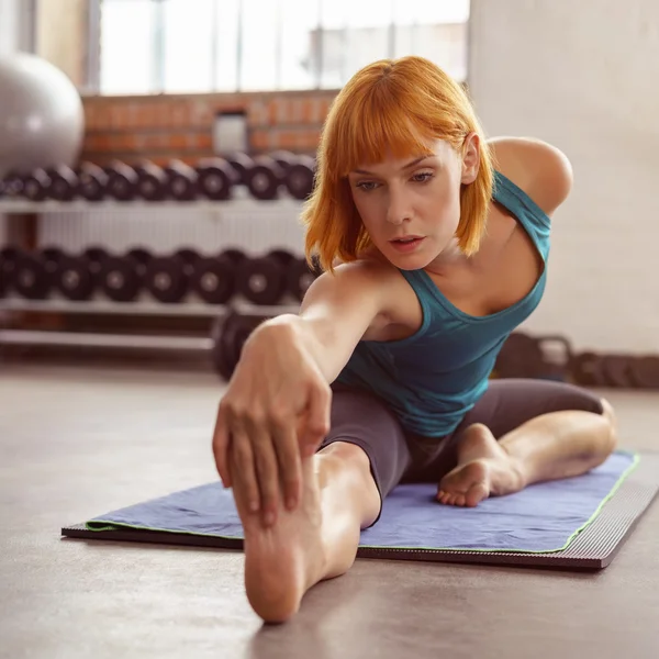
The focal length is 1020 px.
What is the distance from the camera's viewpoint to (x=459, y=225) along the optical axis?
4.76ft

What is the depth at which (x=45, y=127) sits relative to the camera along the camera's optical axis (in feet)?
16.6

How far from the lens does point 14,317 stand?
5770 mm

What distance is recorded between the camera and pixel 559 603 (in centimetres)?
120

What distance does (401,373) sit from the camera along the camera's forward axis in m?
1.69

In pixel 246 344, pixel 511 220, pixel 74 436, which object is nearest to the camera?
pixel 246 344

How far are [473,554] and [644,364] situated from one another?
3.23 meters

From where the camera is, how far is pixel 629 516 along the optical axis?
1.71 metres

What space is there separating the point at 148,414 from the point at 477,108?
2.42m

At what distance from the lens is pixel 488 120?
15.5 feet

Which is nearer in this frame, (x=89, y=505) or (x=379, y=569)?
(x=379, y=569)

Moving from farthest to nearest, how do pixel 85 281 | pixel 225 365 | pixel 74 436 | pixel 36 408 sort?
pixel 85 281 > pixel 225 365 > pixel 36 408 > pixel 74 436

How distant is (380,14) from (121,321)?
2159mm

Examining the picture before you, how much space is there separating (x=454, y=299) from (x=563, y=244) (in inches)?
126

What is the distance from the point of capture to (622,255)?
4.56 m

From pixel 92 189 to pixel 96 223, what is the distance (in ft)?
1.94

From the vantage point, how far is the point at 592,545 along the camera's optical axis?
1.46 m

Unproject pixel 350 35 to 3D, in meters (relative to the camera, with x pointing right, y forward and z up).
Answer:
(0.11, 5.37, 1.54)

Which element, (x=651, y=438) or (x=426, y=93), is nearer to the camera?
(x=426, y=93)

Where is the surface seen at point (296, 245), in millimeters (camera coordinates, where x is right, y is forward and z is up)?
(-173, 5289, 435)

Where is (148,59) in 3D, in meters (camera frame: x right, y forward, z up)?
(-1.00, 5.66, 1.49)

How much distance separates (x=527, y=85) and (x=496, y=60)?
184mm

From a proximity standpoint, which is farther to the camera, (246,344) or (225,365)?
(225,365)
